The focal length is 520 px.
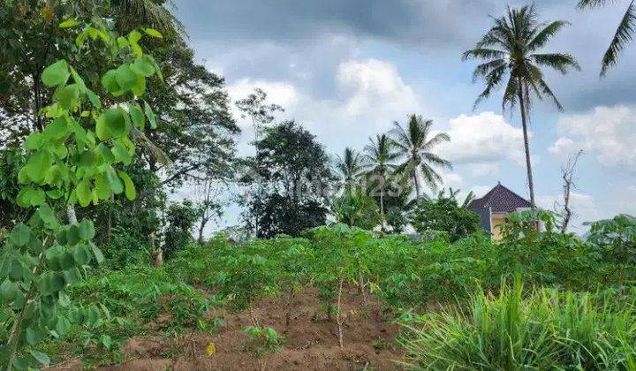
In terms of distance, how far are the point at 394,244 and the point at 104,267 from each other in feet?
22.5

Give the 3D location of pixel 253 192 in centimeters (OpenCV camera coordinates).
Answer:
(-312, 32, 2517)

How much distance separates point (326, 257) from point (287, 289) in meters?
1.79

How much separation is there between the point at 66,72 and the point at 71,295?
3.12 m

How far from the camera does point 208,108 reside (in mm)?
20656

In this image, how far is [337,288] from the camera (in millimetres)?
5906

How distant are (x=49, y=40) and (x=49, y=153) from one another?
6006mm

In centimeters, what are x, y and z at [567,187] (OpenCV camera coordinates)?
(954, 8, 2003)

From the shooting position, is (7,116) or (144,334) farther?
(7,116)

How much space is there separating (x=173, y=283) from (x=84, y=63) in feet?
9.82

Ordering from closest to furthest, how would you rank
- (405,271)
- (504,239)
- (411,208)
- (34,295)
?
(34,295) < (504,239) < (405,271) < (411,208)

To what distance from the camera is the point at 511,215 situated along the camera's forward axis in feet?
13.9

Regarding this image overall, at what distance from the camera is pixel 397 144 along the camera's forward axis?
3244cm

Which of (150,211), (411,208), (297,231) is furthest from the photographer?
(411,208)

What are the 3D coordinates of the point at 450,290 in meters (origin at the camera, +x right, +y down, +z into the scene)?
(1.10, 0.87, 4.38)

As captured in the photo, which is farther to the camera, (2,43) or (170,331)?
(2,43)

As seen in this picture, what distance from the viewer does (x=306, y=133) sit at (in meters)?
25.5

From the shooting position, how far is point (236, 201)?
957 inches

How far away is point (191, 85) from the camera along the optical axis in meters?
20.3

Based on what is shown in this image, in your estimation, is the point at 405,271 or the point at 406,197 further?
the point at 406,197

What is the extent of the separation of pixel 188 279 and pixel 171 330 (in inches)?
130

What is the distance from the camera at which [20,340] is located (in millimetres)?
1959

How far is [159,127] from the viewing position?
17.1m
